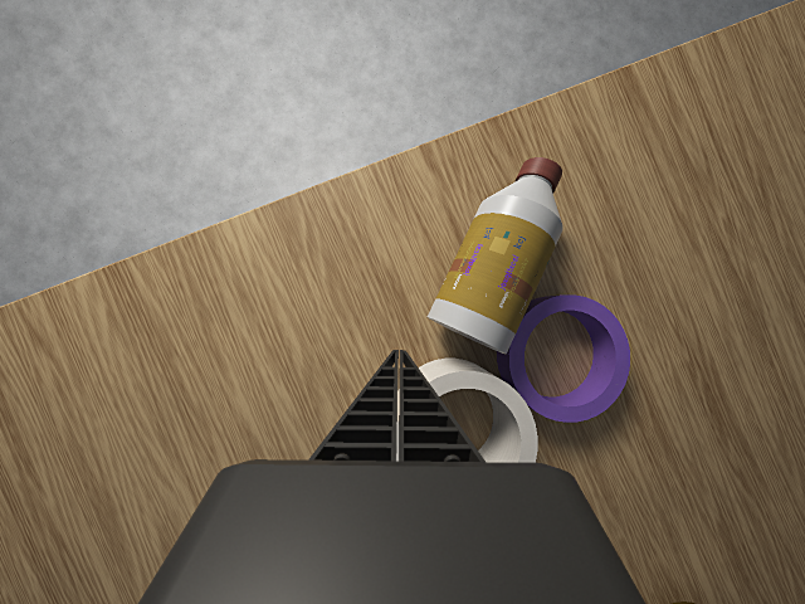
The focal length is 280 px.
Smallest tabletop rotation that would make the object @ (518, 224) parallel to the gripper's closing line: 65 degrees
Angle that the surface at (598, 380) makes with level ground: 90 degrees
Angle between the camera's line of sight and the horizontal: 86 degrees
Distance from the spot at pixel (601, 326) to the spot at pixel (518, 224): 4.7 in
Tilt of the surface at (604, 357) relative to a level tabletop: 90 degrees
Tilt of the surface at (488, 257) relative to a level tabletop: 31 degrees
